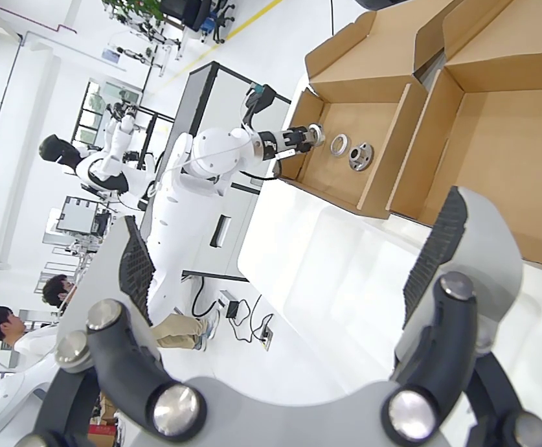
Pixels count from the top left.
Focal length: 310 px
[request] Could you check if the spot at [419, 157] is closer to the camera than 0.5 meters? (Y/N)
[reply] Y.
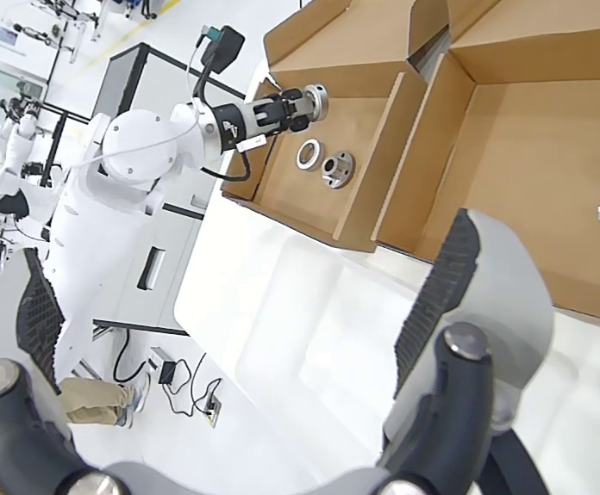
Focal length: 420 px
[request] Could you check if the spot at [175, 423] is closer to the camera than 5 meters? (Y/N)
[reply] Y.
